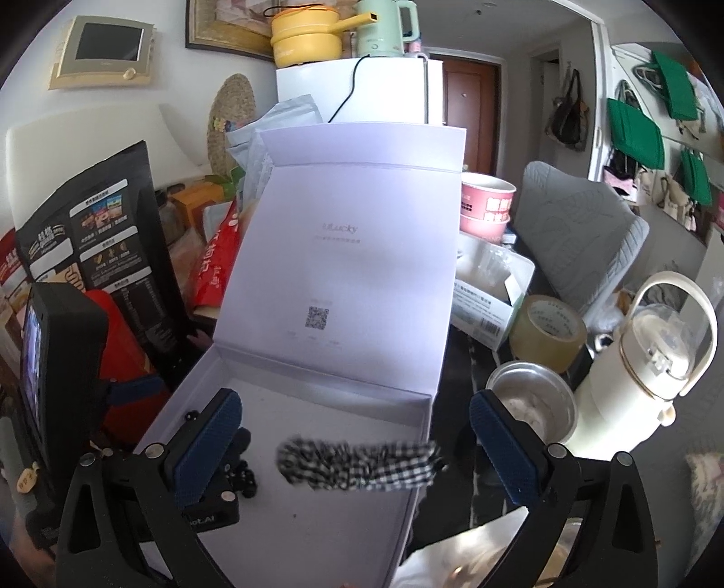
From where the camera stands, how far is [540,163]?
52.0 centimetres

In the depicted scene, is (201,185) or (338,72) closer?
(201,185)

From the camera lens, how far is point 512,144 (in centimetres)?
240.8

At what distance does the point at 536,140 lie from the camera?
75.51 inches

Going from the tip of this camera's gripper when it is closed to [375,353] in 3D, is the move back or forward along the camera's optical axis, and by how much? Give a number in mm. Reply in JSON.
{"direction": "forward", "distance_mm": 95}

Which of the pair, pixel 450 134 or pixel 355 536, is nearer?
pixel 355 536

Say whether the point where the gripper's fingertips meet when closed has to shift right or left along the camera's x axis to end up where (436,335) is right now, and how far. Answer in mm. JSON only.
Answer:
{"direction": "right", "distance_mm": 64}

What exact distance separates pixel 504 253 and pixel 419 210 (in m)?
0.117

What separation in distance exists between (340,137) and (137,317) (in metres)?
0.302

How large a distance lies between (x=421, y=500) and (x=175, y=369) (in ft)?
1.060

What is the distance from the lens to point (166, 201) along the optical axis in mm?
371

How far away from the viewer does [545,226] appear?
1.679ft

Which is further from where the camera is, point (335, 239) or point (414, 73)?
point (414, 73)

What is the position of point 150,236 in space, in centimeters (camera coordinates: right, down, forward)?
(-21.7, -7.7, 23.0)

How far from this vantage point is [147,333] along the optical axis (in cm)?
26.2

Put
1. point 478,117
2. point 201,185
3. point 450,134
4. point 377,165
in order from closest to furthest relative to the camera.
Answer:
1. point 450,134
2. point 377,165
3. point 201,185
4. point 478,117

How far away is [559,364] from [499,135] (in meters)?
3.510

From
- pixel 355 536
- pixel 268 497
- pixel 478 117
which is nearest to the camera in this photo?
pixel 355 536

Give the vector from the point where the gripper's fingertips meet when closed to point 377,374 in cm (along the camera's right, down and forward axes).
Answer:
(1.6, 1.7, 9.1)

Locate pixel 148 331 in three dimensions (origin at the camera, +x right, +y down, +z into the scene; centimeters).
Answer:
(-24.6, 2.7, 26.3)

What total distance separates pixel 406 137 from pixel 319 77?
652 millimetres

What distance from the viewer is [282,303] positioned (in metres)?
0.252

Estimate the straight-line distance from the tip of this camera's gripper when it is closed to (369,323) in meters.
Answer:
0.105

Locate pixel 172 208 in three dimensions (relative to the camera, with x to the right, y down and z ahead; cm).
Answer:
(-30.9, -17.0, 37.5)

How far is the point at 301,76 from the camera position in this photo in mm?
609

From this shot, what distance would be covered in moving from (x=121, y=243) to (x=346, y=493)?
0.330 metres

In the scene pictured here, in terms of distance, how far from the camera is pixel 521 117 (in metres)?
2.046
